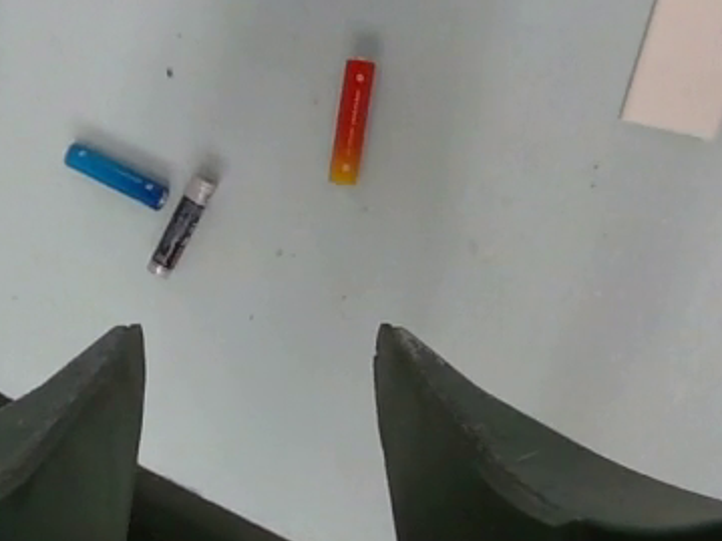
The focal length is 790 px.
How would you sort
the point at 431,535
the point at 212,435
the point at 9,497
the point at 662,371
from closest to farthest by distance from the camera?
the point at 9,497
the point at 431,535
the point at 662,371
the point at 212,435

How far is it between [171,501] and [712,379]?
207mm

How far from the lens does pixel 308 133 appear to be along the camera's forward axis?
28.4cm

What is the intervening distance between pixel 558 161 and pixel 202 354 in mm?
149

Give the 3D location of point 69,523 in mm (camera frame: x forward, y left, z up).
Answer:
(90, 35, -30)

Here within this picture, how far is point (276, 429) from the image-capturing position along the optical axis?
30.4cm

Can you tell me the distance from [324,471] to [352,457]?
1.3 cm

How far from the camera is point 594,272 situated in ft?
0.895

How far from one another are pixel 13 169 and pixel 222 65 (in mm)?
101

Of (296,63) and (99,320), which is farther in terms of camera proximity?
(99,320)

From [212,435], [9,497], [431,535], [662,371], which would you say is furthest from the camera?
[212,435]

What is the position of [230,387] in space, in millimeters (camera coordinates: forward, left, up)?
(306, 51, -46)

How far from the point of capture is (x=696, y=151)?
261 millimetres

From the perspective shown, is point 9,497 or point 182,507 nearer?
point 9,497

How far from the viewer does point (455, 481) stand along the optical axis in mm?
89

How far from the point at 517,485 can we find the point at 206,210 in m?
0.234

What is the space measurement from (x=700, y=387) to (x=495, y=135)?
0.349 feet

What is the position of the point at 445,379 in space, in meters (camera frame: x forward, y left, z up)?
(0.117, -0.012, -0.016)

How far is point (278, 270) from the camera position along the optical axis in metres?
0.294

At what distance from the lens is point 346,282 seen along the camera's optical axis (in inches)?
11.40

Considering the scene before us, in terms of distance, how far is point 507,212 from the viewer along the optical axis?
275 millimetres

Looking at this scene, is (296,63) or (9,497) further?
(296,63)

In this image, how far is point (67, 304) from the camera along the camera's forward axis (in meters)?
0.315
